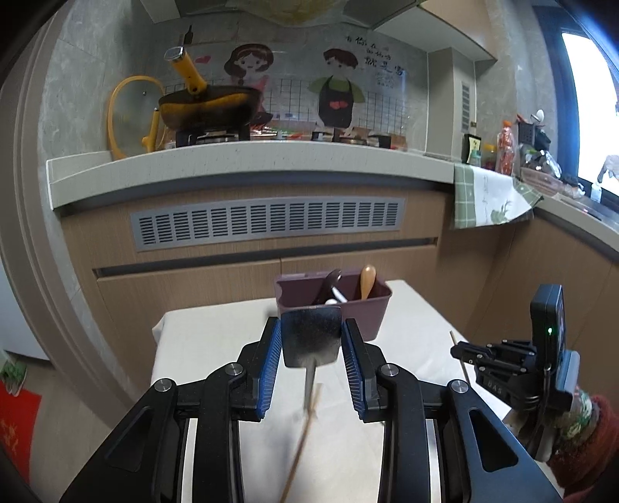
For the log: distance between point <505, 213> and point <456, 150> in centimetres? Reply in plain English. Straight line: 52.6 centimeters.
From the camera, how far is the metal spatula blade @ <311, 334> in centimetres? Reply in plain English. Its depth is about 12.7 centimeters.
what is the distance from camera to point <456, 150> minus the distance to point <301, 376>
Give it in centimetres. Reply in plain English. Roughly 57.4 centimeters farther from the camera.
